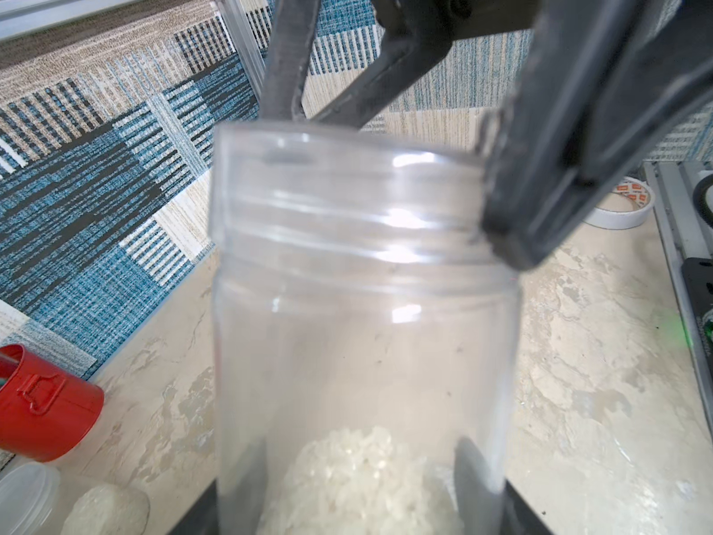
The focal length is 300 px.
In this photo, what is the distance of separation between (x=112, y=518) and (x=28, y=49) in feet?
1.722

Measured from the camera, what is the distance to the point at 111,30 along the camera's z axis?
1.482 feet

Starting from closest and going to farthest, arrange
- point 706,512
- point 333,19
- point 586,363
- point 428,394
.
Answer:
1. point 428,394
2. point 706,512
3. point 586,363
4. point 333,19

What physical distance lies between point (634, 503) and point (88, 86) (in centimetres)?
77.0

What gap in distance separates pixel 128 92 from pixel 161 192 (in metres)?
0.153

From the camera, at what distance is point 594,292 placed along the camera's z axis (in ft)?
1.130

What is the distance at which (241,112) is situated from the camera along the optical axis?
2.182 ft

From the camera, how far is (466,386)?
9.1cm

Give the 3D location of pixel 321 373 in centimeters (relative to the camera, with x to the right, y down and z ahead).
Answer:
(-0.8, 2.3, 7.2)

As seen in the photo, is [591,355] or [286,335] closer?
[286,335]

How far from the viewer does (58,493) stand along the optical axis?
254 millimetres

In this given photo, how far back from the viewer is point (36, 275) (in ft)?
1.428

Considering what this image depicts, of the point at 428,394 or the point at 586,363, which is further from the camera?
the point at 586,363

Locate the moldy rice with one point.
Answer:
(357, 473)

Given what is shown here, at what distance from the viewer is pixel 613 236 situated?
1.251ft

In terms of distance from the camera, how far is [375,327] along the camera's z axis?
0.073 meters

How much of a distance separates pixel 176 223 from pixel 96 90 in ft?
0.715

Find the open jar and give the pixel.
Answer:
(363, 302)

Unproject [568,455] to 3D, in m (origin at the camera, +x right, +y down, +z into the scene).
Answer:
(0.188, 0.155, 0.263)
